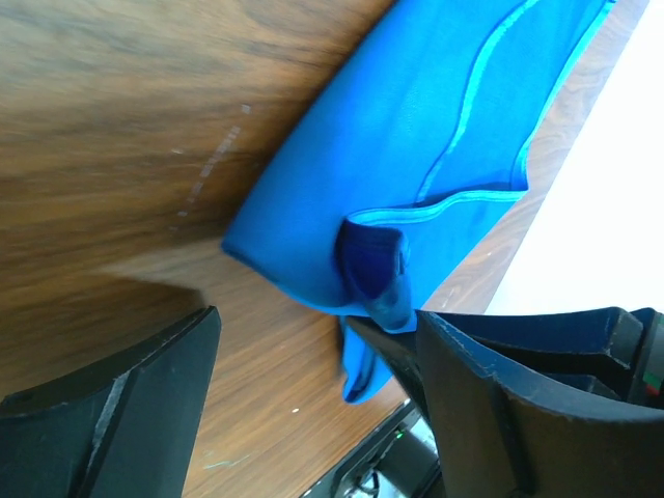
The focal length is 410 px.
Is the point at (76, 68) less than 8 inches away from where the picture was taken? (yes/no) yes
Determine the distance from the point at (492, 83) to the point at (76, 68). Give it in inches. 8.0
In this picture, how far from the camera is the point at (150, 37)? Give it in inches. 3.7
What is the distance between the camera and the point at (492, 83)? Give it in inches. 8.7
Is distance camera to the point at (590, 406) smaller than 4 inches? (yes/no) yes
Would the point at (270, 480) be more than 20 inches from the camera in this shot? (yes/no) no
If I'm looking through this camera, how far away is the point at (533, 267)? Give it in inches. 24.6
does the point at (313, 36) sit further than 3 inches away from the lens
(yes/no) yes
